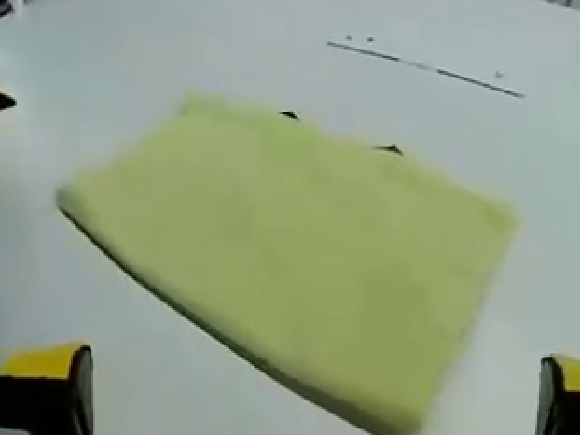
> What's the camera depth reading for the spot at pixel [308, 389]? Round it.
22 centimetres
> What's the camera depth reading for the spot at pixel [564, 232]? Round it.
27 centimetres
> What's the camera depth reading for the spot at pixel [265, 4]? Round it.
72 centimetres
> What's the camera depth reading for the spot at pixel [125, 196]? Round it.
34 centimetres
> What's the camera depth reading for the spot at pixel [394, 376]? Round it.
22 centimetres
